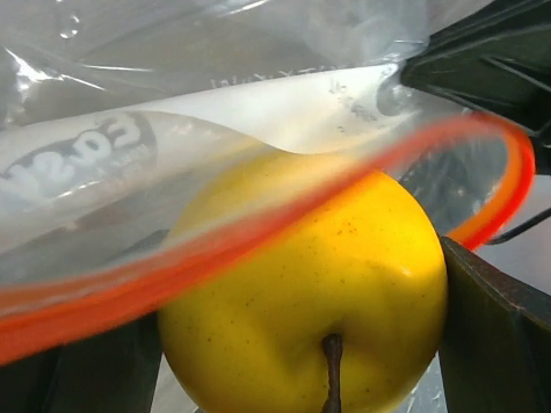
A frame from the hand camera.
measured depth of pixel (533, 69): 19.9 cm
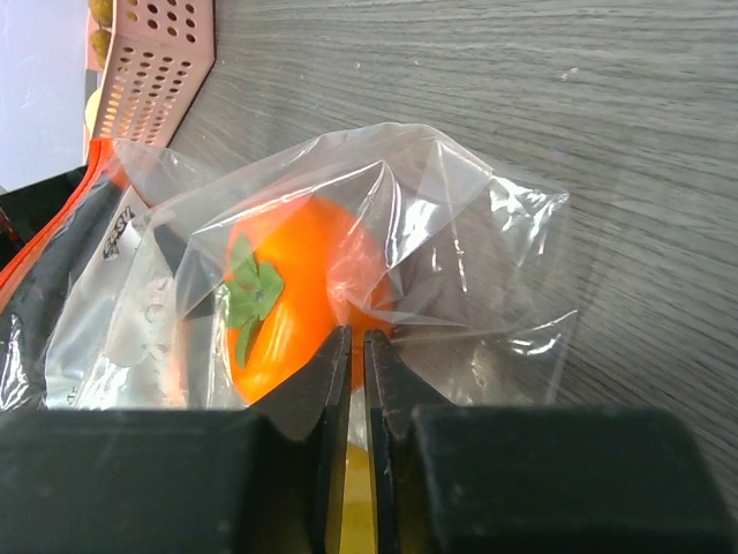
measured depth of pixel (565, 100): 13.0 cm
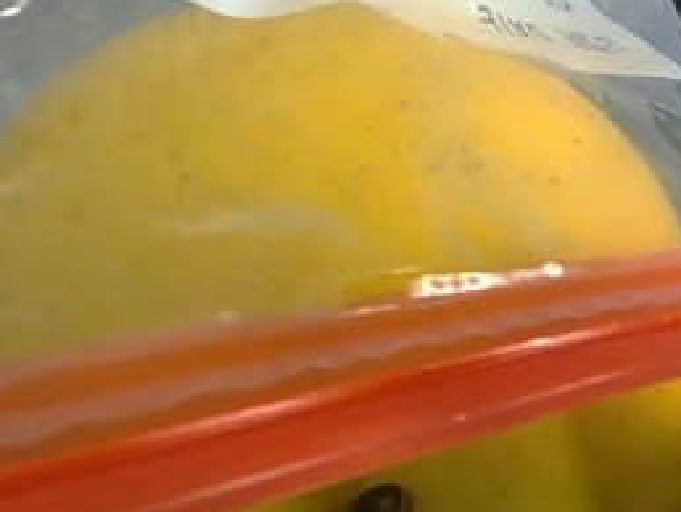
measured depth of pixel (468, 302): 8.6 cm
